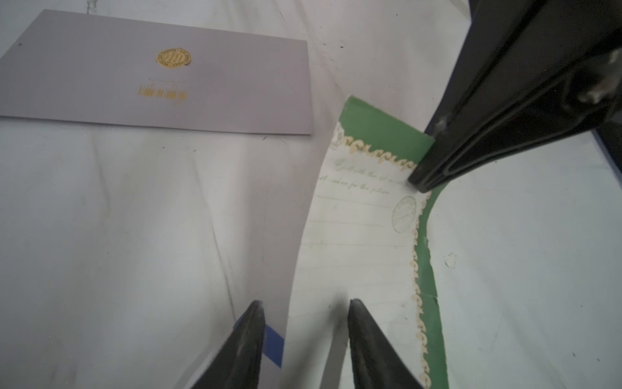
<question>Tell me whether the hand should shift up or down, as the wrist camera sees it, to point at the envelope at [100, 83]. Reply in plain English.</question>
<answer>In this camera frame, the fingers aim at the envelope at [100, 83] once they move up.</answer>
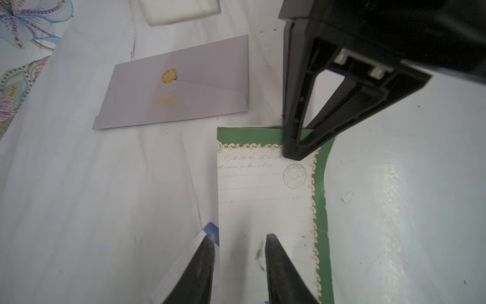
<question>Tell me whether the hand should shift up or down, as the wrist camera sees it, to point at the grey envelope at [173, 84]. Reply in plain English.</question>
<answer>In this camera frame, the fingers aim at the grey envelope at [173, 84] once they move up.</answer>
